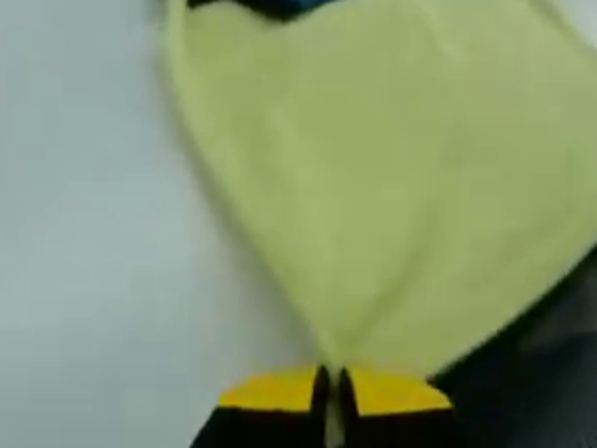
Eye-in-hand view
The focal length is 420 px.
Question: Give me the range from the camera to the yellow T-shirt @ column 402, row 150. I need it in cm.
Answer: I'd estimate 18.0 centimeters.

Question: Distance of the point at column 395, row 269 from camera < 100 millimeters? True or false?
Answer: False

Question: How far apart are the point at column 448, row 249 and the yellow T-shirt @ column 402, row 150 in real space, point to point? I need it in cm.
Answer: 5.0 centimeters

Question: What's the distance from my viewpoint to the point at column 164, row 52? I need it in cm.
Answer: The depth is 20.2 centimeters.

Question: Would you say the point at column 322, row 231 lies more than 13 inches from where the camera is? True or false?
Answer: False

